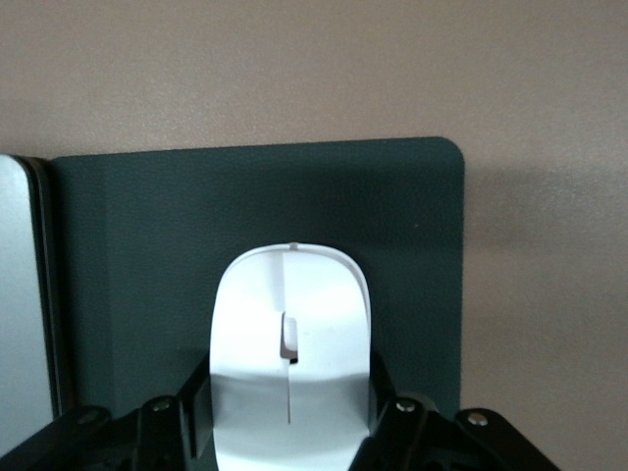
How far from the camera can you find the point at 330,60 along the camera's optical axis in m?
0.134

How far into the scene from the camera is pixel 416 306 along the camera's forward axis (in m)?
0.146

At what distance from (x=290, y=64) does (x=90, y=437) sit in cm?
13.0

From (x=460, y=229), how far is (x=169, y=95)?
11.8cm

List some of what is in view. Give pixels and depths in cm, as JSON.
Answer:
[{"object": "white mouse", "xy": [292, 333], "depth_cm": 13.0}]

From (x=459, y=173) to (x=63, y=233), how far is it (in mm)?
151

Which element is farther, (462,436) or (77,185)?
(77,185)

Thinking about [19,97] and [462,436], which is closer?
[462,436]

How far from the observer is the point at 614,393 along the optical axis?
0.152 metres

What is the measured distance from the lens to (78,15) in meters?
0.133

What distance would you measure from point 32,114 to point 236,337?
0.111 meters

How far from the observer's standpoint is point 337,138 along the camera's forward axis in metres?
0.138

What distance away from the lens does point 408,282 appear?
14.5 cm

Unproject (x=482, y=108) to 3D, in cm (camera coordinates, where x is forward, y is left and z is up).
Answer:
(13.6, -5.9, 4.7)

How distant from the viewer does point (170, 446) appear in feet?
0.289

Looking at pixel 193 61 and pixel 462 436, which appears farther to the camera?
pixel 193 61

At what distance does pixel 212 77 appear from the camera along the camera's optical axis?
0.136 m

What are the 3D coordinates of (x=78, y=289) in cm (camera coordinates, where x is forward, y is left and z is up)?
(14.8, 9.4, -2.0)
